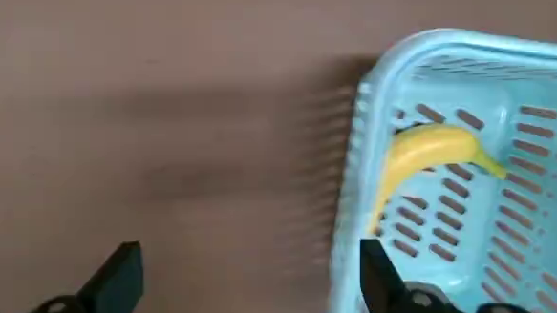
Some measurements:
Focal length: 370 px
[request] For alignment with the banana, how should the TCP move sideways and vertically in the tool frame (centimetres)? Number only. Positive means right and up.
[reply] [+15.3, +0.1]
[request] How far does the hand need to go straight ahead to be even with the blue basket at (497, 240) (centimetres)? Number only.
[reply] 20.2
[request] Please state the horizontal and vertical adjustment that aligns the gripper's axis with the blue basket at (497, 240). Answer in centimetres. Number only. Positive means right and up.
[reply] [+23.0, -9.7]
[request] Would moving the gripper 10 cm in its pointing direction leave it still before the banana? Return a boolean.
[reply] True
